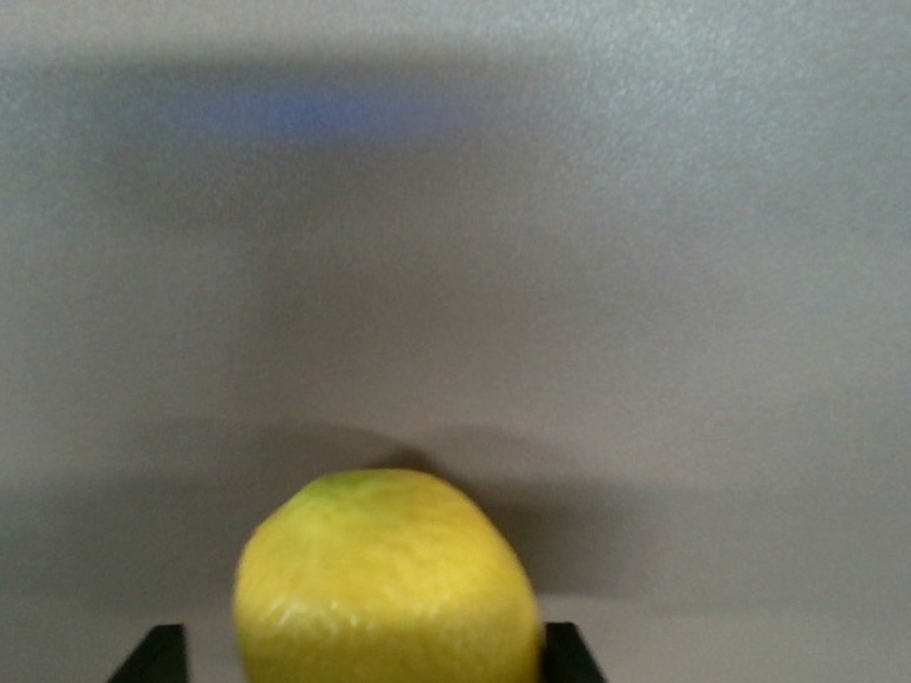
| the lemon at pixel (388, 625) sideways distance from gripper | right 0.7 cm |
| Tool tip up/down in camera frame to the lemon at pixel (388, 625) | up |
